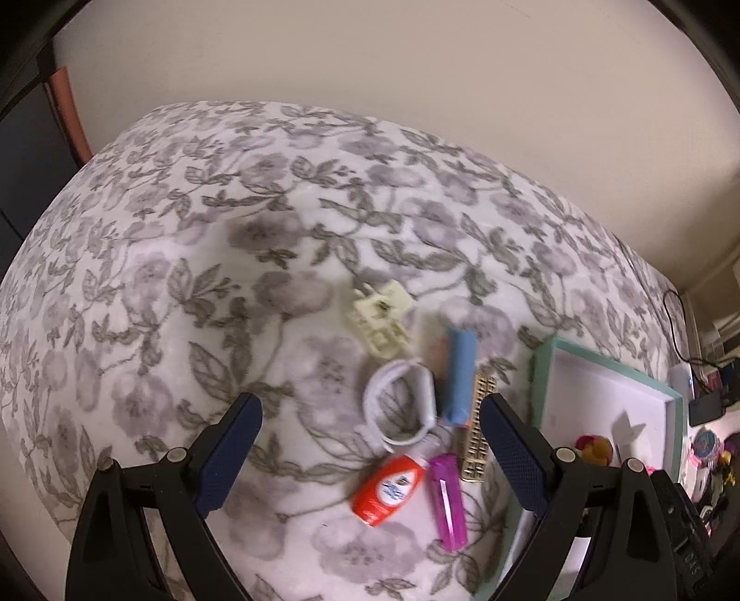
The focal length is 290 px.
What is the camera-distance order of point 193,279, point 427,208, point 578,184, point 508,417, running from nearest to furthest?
point 508,417, point 193,279, point 427,208, point 578,184

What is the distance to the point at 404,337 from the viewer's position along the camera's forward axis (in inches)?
7.17

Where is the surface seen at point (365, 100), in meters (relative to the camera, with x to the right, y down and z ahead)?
(-0.005, -0.335, 0.343)

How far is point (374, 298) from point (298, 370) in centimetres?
7.5

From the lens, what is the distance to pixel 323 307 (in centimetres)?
21.9

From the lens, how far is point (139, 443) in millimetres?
151

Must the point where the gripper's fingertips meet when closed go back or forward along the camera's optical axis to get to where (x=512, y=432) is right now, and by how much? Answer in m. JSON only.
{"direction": "back", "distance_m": 0.050}

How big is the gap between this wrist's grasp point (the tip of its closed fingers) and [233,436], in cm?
6.6

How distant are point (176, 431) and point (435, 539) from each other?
203 millimetres

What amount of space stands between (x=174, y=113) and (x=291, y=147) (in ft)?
1.209

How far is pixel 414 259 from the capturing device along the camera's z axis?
0.801ft

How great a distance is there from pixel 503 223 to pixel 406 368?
0.678ft

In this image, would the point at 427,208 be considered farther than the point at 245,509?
Yes

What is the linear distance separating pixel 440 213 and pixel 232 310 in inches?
8.74

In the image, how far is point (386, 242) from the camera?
247 mm

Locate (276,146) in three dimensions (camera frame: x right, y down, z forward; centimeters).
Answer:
(-12.0, -22.4, 30.8)

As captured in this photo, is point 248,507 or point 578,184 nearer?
point 248,507

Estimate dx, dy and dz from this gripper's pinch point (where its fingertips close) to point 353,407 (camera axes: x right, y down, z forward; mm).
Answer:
(-11, 27, 58)

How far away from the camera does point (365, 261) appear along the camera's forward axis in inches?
9.42

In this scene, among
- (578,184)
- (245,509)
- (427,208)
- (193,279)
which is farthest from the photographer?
(578,184)

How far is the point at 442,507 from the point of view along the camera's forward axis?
152mm

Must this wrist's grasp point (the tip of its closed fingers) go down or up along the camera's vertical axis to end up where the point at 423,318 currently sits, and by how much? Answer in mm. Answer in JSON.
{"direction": "up", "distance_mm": 34}

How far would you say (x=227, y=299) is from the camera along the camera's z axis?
21.2cm

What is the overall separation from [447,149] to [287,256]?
27.9cm

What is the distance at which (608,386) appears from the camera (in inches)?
8.29

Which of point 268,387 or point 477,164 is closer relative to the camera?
point 268,387

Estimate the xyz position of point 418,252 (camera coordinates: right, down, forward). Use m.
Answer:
(0.044, -0.058, 0.246)
